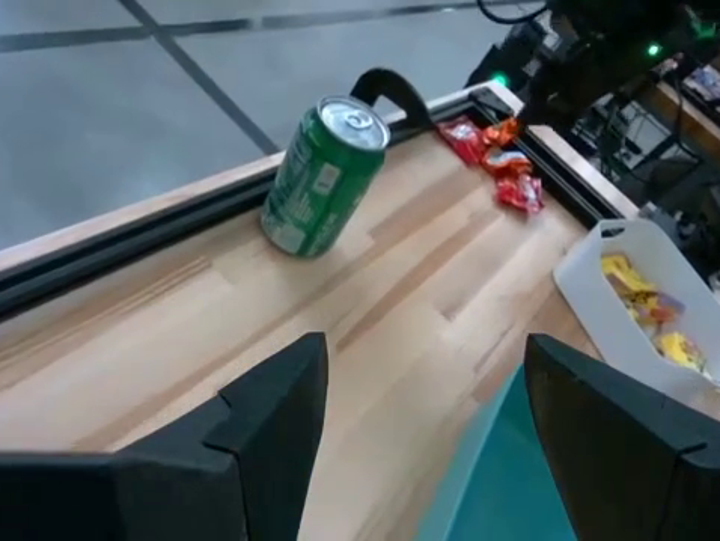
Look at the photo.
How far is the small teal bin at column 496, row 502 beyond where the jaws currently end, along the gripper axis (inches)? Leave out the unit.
7.0
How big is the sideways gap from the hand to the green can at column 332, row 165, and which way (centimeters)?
4.8 left
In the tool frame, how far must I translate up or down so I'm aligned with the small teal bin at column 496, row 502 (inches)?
8.7 down
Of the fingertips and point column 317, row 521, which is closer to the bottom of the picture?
point column 317, row 521
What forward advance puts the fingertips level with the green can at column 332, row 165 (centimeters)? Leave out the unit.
23.6
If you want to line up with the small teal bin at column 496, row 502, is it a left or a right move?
right
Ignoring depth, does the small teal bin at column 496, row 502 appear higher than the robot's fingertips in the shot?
no
